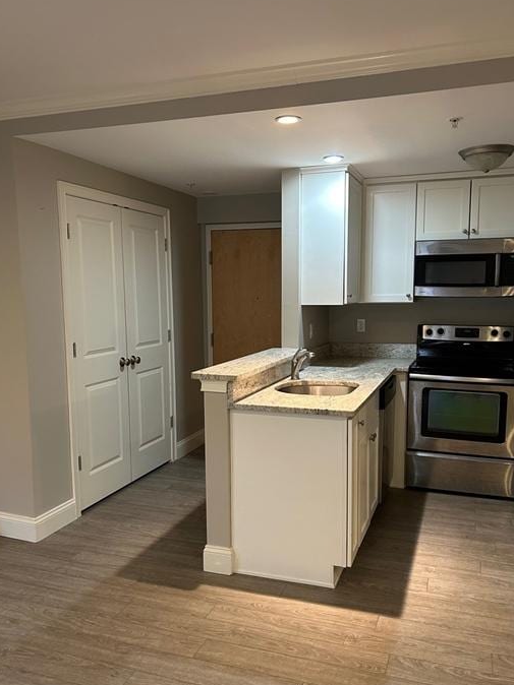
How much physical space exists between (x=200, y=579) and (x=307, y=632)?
2.24ft

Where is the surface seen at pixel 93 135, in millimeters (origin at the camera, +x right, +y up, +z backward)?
(-864, 1092, -3039)

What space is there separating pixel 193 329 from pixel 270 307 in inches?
28.4

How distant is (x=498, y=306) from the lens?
14.0ft

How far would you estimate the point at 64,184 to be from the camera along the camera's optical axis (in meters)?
3.45

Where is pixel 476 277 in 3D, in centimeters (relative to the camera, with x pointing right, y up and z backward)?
(155, 45, -396)

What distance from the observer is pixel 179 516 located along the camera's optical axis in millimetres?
3632

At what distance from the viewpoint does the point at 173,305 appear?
4.74m

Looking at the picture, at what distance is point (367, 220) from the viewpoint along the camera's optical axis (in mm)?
4224

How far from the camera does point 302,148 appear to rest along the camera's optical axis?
3.32 metres

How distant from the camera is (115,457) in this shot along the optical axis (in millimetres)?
4031

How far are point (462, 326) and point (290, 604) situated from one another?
101 inches

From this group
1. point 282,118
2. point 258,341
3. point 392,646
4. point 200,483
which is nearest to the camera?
point 392,646

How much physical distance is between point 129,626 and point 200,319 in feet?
10.2

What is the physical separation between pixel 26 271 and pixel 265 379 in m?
1.46

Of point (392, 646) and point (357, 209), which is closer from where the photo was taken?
point (392, 646)

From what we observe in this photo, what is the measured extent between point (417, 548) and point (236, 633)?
1.24m

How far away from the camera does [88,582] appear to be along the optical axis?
2.81m

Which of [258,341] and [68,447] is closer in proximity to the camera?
[68,447]

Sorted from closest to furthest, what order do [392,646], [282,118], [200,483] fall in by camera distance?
[392,646] → [282,118] → [200,483]

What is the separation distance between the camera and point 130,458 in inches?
166

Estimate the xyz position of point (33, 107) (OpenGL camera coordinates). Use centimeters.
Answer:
(-116, 122, -299)
